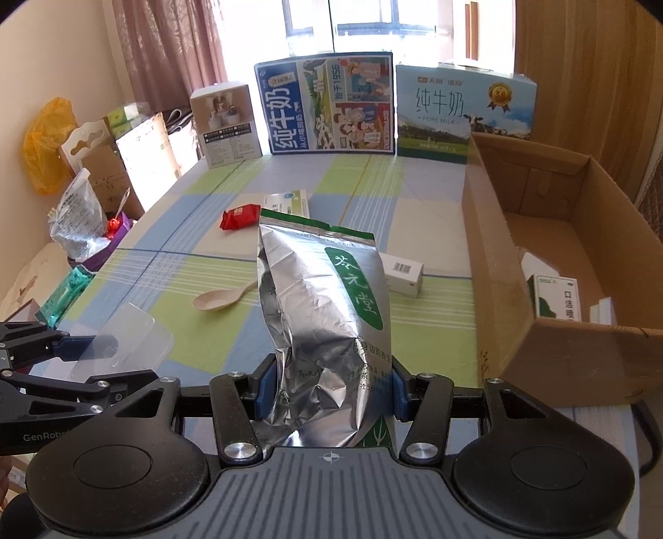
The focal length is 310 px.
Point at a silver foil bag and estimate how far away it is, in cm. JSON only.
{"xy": [318, 290], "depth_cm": 12.5}
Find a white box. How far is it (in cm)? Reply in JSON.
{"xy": [557, 296], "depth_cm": 25.1}
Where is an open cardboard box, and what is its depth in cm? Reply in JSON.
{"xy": [488, 265], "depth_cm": 26.8}
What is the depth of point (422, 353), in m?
0.297
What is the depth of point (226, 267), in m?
0.416
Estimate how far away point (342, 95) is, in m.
0.525
